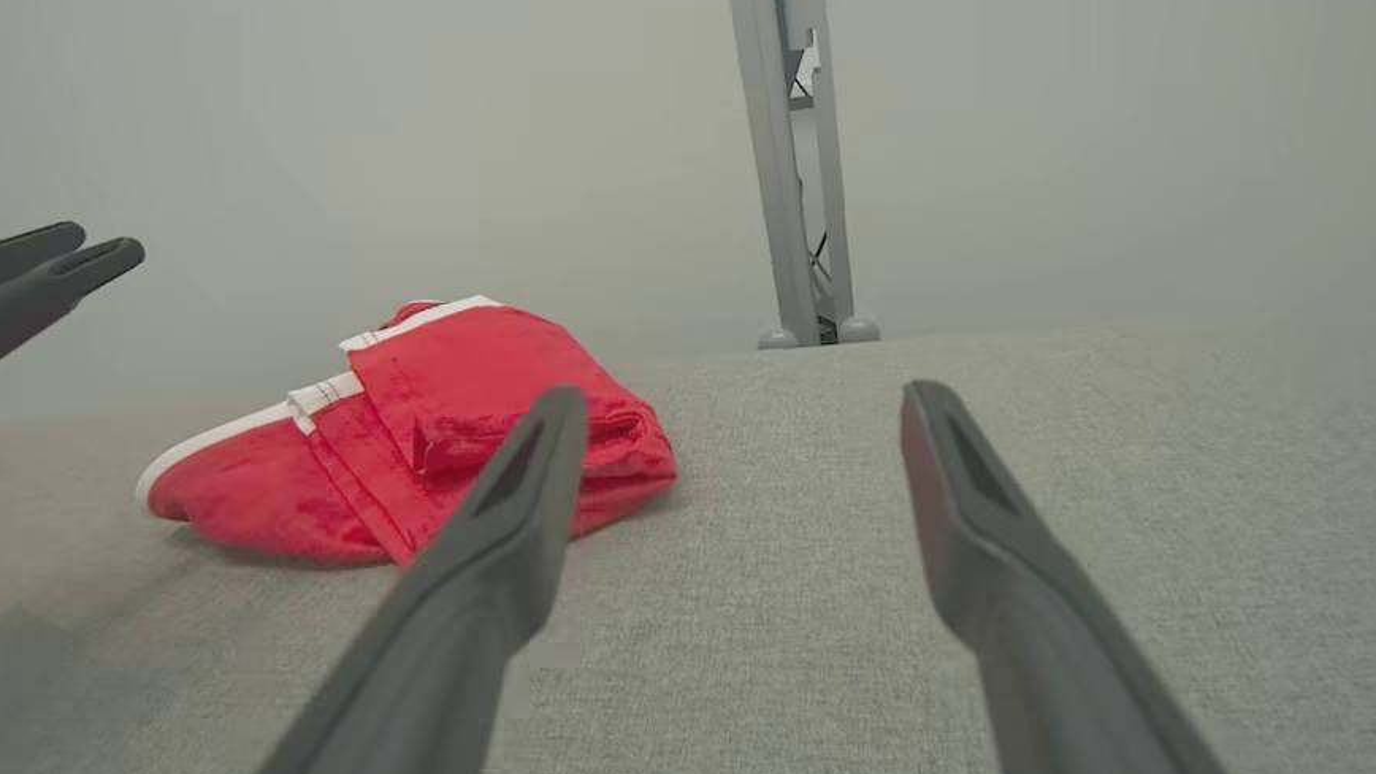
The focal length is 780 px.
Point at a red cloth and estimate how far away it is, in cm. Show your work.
Location: (341, 494)
Edges: (147, 488), (640, 400)
Apparent span = sqrt((640 - 147)^2 + (488 - 400)^2) = 501 px
Actual span ≈ 21.1 cm
Depth = focal length * actual span / apparent span = 780 * 21.1 / 501 = 32.9 cm
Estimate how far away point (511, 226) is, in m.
0.719
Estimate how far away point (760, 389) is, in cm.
38.4
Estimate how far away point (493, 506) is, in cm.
8.4
